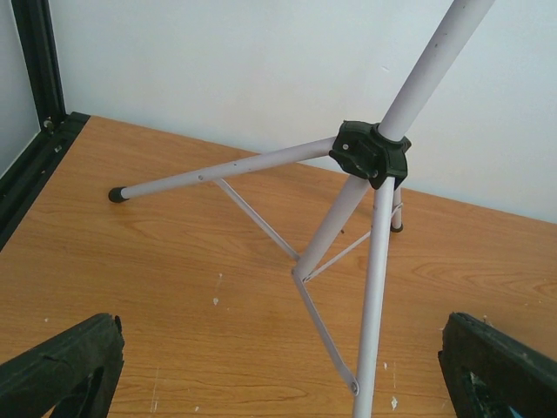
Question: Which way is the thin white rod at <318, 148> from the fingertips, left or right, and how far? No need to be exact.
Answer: 0.03 metres to the right

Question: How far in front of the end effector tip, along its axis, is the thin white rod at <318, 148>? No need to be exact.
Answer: 0.18 metres

